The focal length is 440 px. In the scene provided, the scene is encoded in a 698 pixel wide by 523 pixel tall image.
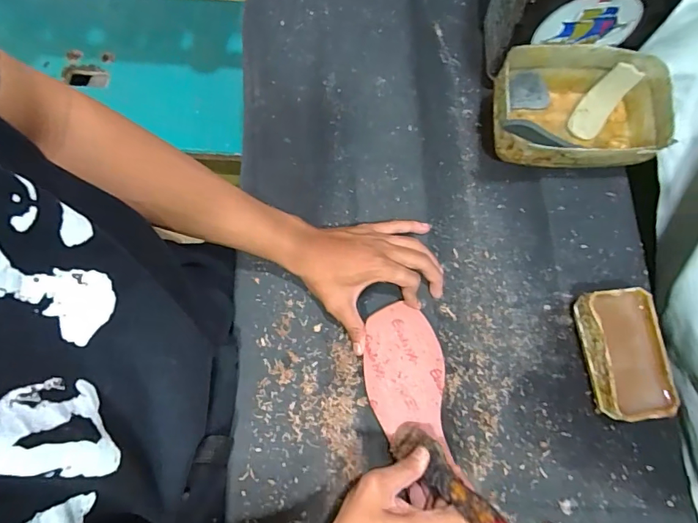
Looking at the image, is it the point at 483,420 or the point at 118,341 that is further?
the point at 483,420

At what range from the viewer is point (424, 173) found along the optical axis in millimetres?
540

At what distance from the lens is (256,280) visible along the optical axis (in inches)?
19.72

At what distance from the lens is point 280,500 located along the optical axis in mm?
446

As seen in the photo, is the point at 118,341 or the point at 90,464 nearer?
the point at 90,464

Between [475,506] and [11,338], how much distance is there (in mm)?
330

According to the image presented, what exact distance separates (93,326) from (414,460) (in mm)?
284

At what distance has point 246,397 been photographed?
46.7cm

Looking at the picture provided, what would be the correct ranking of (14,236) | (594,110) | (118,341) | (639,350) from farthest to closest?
(594,110)
(639,350)
(118,341)
(14,236)

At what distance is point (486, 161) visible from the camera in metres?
0.563

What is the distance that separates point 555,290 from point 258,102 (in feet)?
1.383

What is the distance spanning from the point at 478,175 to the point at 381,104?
0.151 m

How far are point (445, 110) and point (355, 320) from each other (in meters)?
0.305

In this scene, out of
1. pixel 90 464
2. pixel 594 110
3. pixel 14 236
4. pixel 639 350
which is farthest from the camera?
pixel 594 110

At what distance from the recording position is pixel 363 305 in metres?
0.493

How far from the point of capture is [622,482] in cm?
44.5

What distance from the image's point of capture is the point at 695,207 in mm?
669

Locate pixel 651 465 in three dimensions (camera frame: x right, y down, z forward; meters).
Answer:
(0.304, 0.206, 0.446)

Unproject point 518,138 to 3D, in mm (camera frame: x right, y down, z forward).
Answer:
(176, -127, 462)

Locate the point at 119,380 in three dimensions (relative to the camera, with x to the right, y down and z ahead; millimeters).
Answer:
(-143, 74, 276)

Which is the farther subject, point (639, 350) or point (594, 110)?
point (594, 110)

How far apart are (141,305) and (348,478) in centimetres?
28.7

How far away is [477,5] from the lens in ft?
1.983
